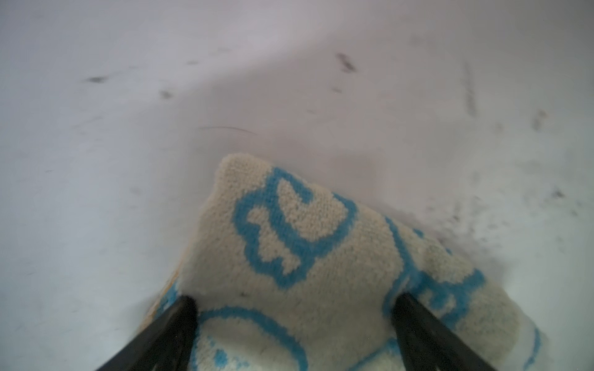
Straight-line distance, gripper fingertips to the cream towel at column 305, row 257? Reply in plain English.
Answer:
The cream towel at column 305, row 257 is located 2.2 cm from the end effector's fingertips.
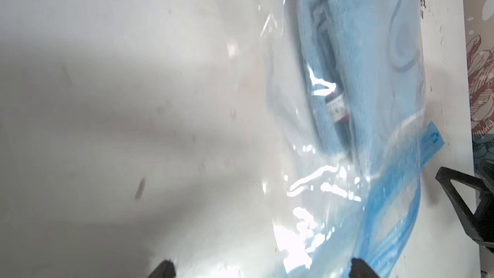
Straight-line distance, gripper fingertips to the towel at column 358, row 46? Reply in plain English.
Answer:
The towel at column 358, row 46 is located 13.4 cm from the end effector's fingertips.
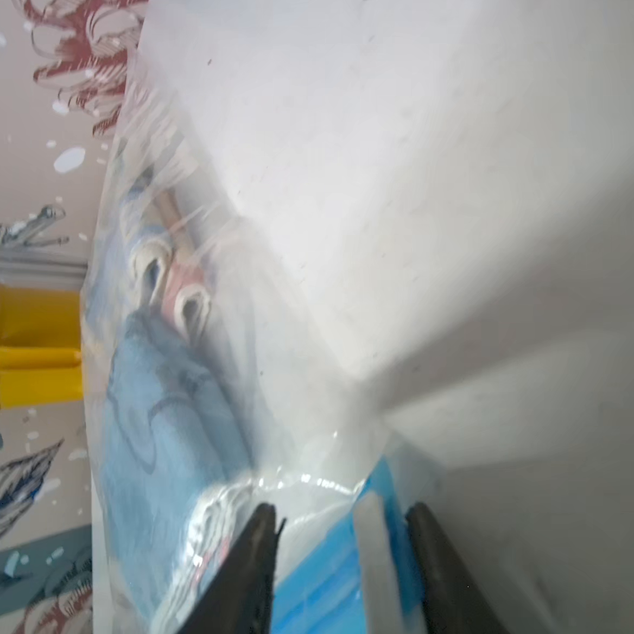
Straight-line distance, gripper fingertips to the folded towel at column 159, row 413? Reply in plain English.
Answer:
The folded towel at column 159, row 413 is located 11.7 cm from the end effector's fingertips.
